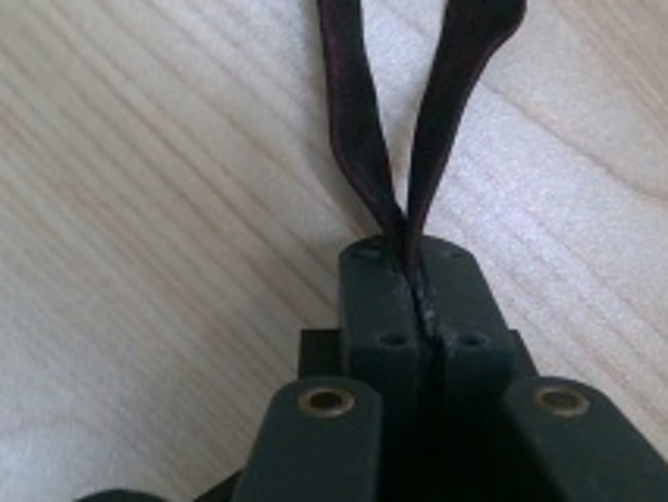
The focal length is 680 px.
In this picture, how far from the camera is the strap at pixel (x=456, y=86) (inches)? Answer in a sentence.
The depth is 4.1 inches.

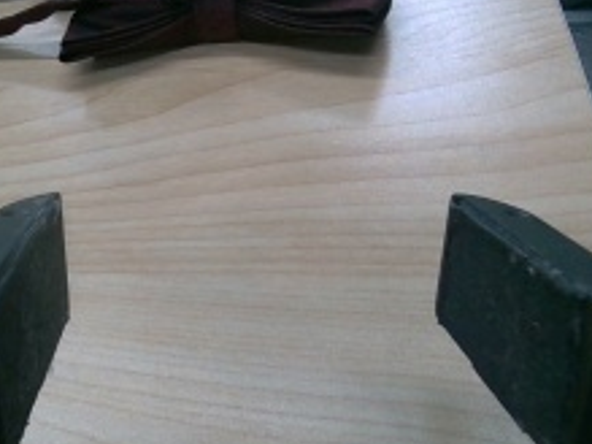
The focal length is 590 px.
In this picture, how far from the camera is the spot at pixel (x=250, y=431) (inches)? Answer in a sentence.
The depth is 5.0 inches.

